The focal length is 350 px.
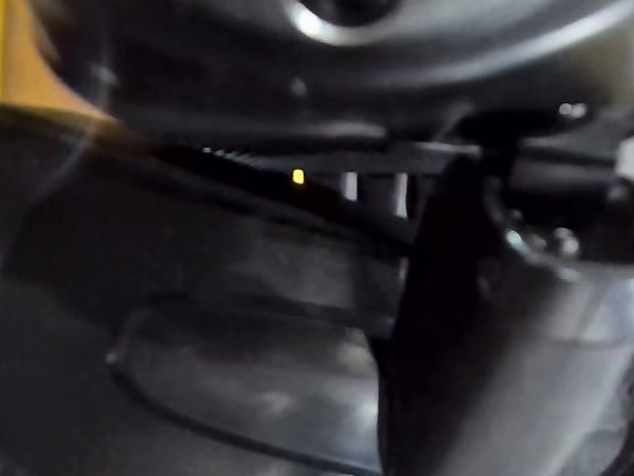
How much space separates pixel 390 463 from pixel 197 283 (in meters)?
0.067

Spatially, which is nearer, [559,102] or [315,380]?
[559,102]

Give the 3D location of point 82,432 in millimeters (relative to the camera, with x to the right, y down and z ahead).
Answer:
(-66, 55, 106)

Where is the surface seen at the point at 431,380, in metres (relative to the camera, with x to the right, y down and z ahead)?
(0.023, 0.029, 0.068)

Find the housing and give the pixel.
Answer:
(197,330)

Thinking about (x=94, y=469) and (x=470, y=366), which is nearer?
(x=470, y=366)

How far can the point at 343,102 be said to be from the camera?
52mm

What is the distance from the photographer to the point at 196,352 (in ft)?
0.336

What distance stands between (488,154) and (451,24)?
0.079 feet

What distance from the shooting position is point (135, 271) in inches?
3.86

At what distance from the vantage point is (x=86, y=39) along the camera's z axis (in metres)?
0.051

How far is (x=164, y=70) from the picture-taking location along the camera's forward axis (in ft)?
0.170

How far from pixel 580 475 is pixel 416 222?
0.125 meters

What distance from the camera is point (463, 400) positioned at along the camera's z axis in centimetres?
6.2

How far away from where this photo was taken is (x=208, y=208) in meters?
0.091

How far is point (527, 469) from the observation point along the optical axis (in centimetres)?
6.1

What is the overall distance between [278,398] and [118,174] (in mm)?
74
